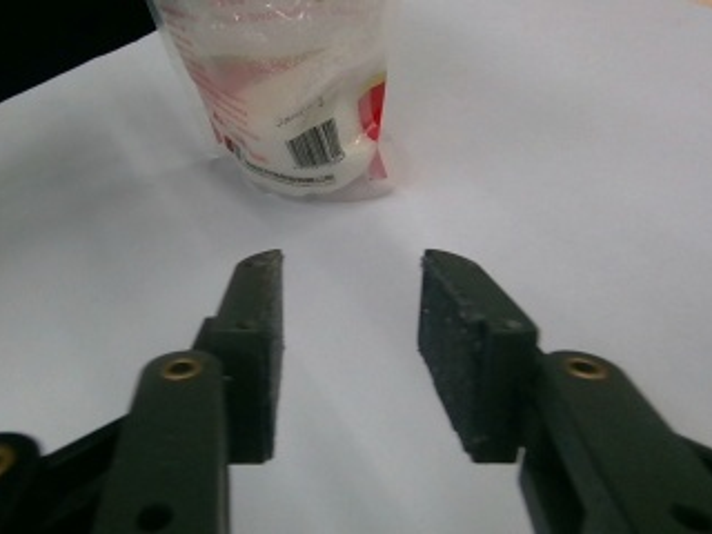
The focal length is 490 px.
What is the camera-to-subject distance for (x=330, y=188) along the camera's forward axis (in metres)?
0.24

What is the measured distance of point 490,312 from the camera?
8.0 centimetres

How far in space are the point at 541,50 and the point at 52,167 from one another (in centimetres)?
33.2

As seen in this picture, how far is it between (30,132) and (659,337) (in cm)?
40.6

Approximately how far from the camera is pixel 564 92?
0.29m

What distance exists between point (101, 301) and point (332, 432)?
5.67 inches

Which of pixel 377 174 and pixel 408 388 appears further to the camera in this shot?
pixel 377 174

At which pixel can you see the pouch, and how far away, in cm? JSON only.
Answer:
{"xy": [290, 90], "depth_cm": 20.3}

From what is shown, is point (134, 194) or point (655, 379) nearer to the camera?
point (655, 379)

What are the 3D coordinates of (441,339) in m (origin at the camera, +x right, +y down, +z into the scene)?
(0.016, 0.014, 0.092)

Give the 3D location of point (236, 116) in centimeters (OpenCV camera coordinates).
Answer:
(-5.6, -7.0, 22.1)

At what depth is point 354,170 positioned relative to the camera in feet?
0.77

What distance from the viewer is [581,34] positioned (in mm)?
322

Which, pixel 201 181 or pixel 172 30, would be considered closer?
pixel 172 30

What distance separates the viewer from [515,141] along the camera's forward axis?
0.27 m

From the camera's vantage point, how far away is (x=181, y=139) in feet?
1.03

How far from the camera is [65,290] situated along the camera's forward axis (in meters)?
0.25

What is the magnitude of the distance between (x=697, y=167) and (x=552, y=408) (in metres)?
0.24
